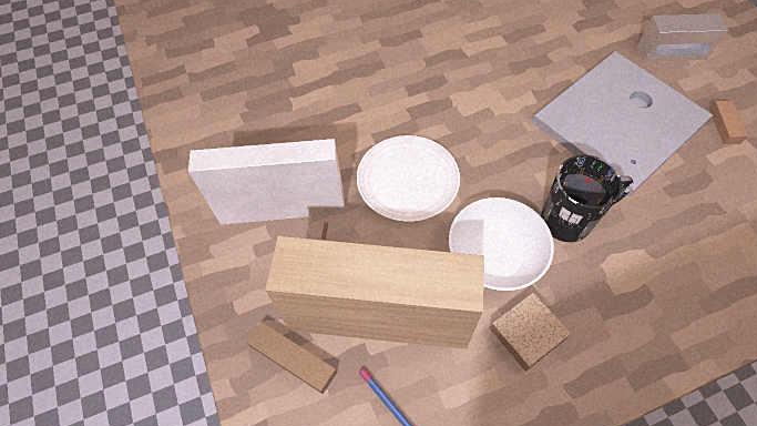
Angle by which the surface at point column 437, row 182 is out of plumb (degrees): 90
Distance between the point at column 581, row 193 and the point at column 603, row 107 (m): 0.157
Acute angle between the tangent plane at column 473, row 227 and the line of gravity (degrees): 47
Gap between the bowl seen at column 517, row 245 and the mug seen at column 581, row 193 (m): 0.012
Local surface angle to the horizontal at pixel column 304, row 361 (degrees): 0
